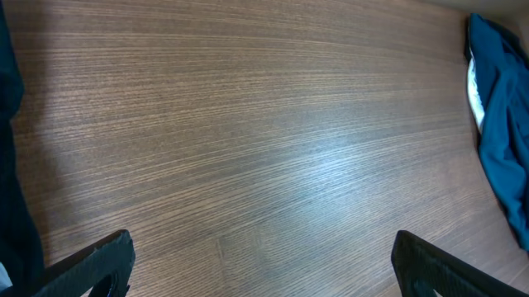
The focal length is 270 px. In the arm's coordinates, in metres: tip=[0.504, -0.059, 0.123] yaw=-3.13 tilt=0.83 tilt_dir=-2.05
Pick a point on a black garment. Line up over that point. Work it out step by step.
Black garment: pixel (21, 248)
Spot straight below the gripper: (184, 229)
Gap right in the picture ≈ -0.096 m
Gap up in the picture ≈ -0.010 m
Picture right, in the arm's axes = (cos(yaw), sin(yaw)) = (cos(-3.13), sin(-3.13)) = (-1.000, -0.012)
Picture up, in the arm's axes = (-sin(yaw), cos(yaw)) = (0.012, -1.000)
Move = gap right * picture right + gap up * picture up = -0.096 * (-1.000, -0.012) + (-0.010) * (0.012, -1.000) = (0.096, 0.011) m
New position = tip + move = (0.504, -0.059) + (0.096, 0.011) = (0.600, -0.048) m
Distance to move = sqrt(0.096^2 + 0.011^2) = 0.097 m
Already lined up (within 0.02 m)? 0.097 >= 0.02, so no
